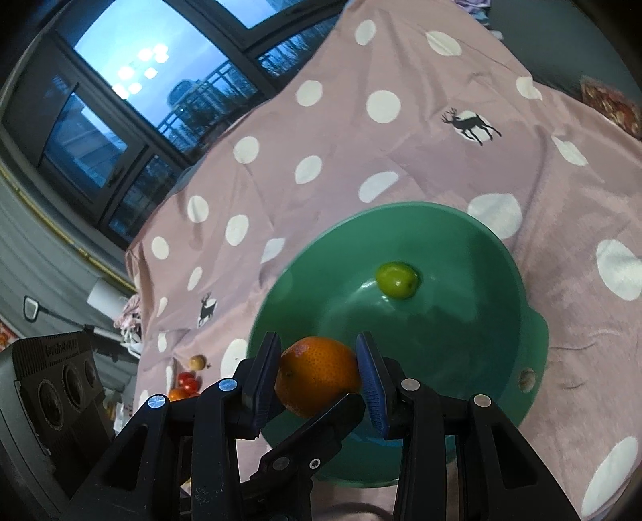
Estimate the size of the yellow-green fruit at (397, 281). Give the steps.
True size ≈ 3.3 cm
Opposite edges: (397, 261), (397, 298)
Apparent size = 298 - 261 = 37 px
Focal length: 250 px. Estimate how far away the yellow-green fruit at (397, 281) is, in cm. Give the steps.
Depth = focal length · true size / apparent size = 250 · 3.3 / 37 = 22.3 cm
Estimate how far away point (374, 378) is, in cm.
8.2
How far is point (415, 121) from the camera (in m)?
0.34
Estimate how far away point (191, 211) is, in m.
0.57
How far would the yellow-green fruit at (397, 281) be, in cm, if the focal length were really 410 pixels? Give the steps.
Depth = focal length · true size / apparent size = 410 · 3.3 / 37 = 36.6 cm
